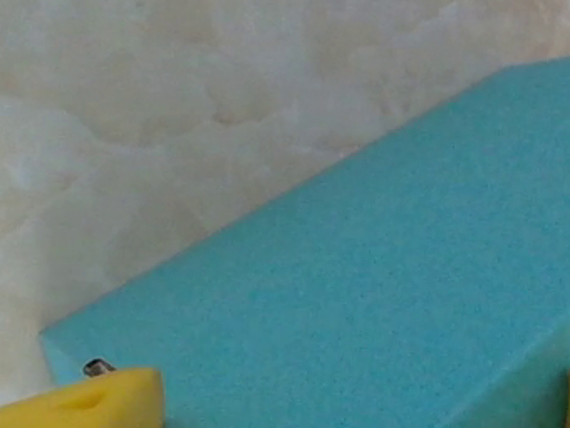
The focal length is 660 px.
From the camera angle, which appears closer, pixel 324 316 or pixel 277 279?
pixel 324 316

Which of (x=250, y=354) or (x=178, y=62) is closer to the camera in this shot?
(x=250, y=354)

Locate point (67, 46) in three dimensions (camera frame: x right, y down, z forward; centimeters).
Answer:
(-5.6, -4.4, 17.5)

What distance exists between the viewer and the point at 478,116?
208 mm

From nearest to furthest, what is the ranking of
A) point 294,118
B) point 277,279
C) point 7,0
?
point 277,279, point 7,0, point 294,118

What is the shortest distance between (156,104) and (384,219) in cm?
7.6

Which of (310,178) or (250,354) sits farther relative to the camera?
(310,178)

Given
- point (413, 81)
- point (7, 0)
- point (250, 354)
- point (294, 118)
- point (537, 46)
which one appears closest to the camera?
point (250, 354)

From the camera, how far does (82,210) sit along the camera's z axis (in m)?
0.18

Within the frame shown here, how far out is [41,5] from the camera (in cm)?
17.0

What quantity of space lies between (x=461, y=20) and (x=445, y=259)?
0.515 ft

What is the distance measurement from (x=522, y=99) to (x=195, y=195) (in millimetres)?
108

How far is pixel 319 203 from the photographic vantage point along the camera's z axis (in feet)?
0.61

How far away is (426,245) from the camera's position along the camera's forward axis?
13.0 centimetres

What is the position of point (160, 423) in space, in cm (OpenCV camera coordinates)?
(-1.7, 2.9, 9.7)

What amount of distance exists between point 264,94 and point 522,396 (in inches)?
5.44

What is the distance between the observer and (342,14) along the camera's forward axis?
8.60 inches

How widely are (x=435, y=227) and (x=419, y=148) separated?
0.221 feet

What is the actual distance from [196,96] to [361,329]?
4.23 inches

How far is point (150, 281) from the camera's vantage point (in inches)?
7.06

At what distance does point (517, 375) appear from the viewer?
0.09 metres

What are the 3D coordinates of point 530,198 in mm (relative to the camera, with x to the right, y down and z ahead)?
(50, -3, 131)

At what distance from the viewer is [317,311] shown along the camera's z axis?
4.76 inches
